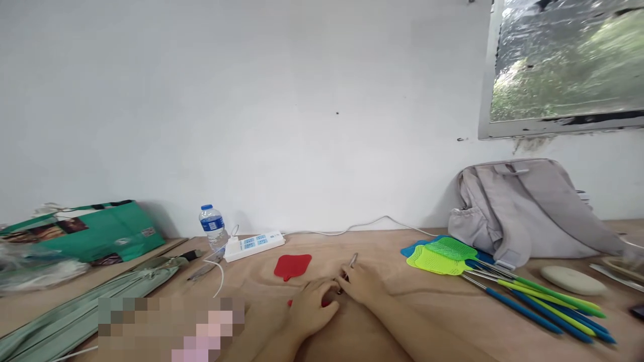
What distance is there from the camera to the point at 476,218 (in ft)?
1.571

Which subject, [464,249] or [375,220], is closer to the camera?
[464,249]

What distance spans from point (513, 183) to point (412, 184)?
0.284m

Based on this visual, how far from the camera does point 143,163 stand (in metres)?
0.757

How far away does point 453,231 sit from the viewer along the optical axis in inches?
20.51

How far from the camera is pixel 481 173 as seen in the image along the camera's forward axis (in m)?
0.537

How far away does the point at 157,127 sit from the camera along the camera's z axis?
0.699 m

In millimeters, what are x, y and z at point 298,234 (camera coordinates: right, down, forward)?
(-115, 284, 659)

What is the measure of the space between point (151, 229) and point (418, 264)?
1.028 metres

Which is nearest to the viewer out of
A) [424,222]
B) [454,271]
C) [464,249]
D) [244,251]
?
[454,271]

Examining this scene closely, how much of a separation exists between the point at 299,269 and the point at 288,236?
0.675 ft

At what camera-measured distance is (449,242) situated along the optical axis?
1.650 ft

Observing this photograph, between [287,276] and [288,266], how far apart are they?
4.5 cm

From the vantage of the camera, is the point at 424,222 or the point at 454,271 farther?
the point at 424,222

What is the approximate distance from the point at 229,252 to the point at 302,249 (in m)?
0.247

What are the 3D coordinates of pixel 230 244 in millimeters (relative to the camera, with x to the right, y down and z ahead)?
(-329, 279, 550)

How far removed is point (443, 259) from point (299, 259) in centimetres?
41.3

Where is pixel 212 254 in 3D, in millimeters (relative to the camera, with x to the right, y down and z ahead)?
(-400, 335, 564)

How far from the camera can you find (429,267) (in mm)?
423

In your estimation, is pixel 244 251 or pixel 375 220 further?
pixel 375 220

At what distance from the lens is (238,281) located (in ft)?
1.438

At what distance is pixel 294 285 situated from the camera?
0.407 metres

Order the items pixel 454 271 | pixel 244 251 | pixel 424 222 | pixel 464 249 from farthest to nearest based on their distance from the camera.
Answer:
pixel 424 222 > pixel 244 251 > pixel 464 249 > pixel 454 271
